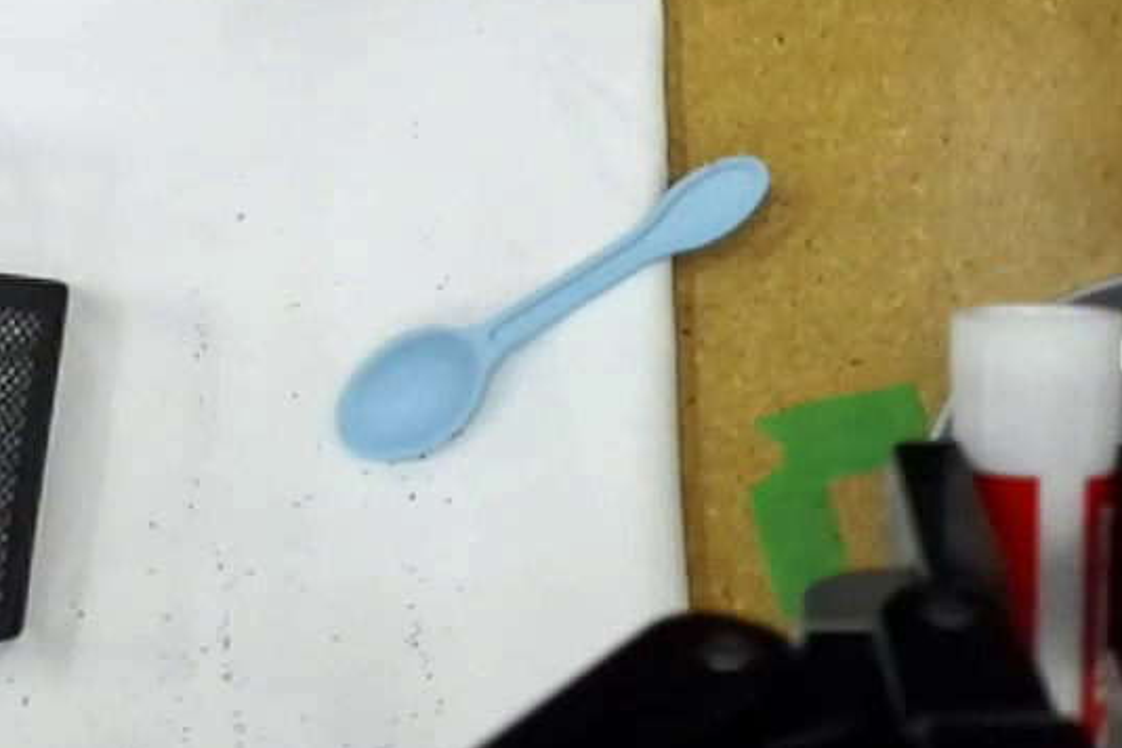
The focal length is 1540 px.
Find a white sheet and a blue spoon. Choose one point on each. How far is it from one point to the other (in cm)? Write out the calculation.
White sheet: pixel (242, 101), depth ≈ 46.1 cm
Blue spoon: pixel (410, 396), depth ≈ 44.6 cm
Difference across the image ≈ 10.3 cm
Depth difference = 46.1 − 44.6 = 1.5 cm
Distance = √(difference across the image² + depth difference²) = √(10.3² + 1.5²) = 10.4 cm
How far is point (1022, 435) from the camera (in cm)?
16.2
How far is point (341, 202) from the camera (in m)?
0.455
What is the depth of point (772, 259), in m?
0.437
